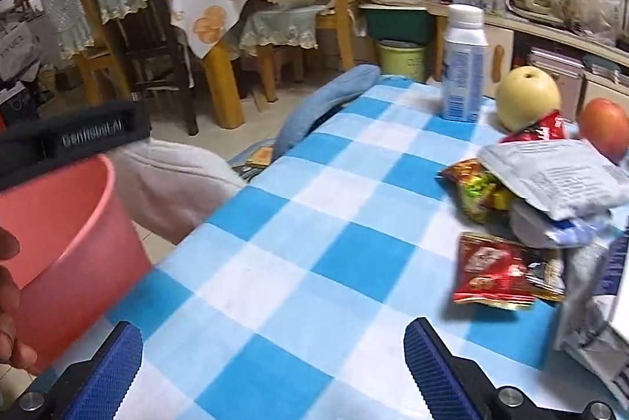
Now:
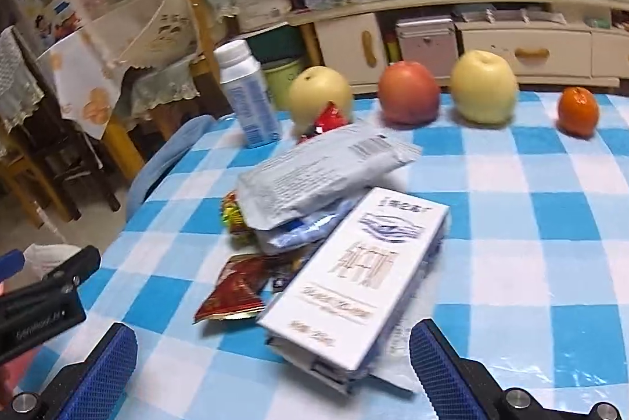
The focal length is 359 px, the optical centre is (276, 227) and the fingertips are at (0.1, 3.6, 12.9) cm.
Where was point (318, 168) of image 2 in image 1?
[586, 175]
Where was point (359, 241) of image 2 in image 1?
out of view
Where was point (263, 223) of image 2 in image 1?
[549, 211]
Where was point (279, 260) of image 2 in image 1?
[533, 254]
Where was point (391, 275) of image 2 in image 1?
out of view
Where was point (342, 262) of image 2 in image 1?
out of view
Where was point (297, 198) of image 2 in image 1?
[578, 198]
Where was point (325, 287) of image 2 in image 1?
out of view
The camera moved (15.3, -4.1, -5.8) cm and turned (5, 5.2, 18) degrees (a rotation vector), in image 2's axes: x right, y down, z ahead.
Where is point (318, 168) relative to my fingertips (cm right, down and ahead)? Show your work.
In image 1: (586, 175)
Lens distortion: too large to triangulate
Estimated depth ≈ 26.5 cm
Right of the camera ≈ 3.2 cm
Down from the camera ≈ -4.5 cm
From the fingertips = (right, down, depth) - fingertips = (3.2, -4.5, 26.5) - (0.1, 3.6, 12.9) = (3.1, -8.1, 13.6) cm
If I closed now, would that point be between the fingertips? no
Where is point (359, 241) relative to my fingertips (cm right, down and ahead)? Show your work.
In image 1: out of view, so can't triangulate
Estimated depth ≈ 19.8 cm
Right of the camera = (x - centre x) · depth / focal length = (359 - 276) · 19.8 / 359 = 4.6 cm
Down from the camera = (y - centre y) · depth / focal length = (241 - 227) · 19.8 / 359 = 0.8 cm
From the fingertips = (right, down, depth) - fingertips = (4.6, 0.8, 19.8) - (0.1, 3.6, 12.9) = (4.5, -2.8, 6.9) cm
If I closed now, would that point be between the fingertips? no
